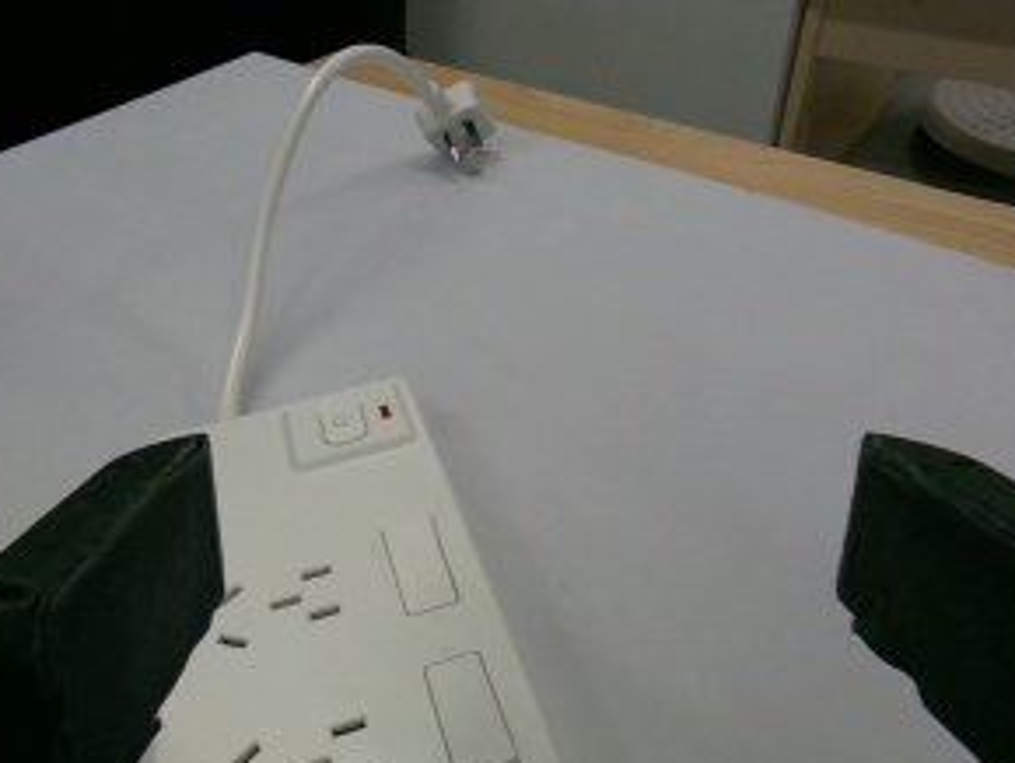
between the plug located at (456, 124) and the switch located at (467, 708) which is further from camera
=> The plug.
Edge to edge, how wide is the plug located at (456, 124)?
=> Looks like 3.5 centimeters.
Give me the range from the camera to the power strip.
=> About 17.0 centimeters from the camera.
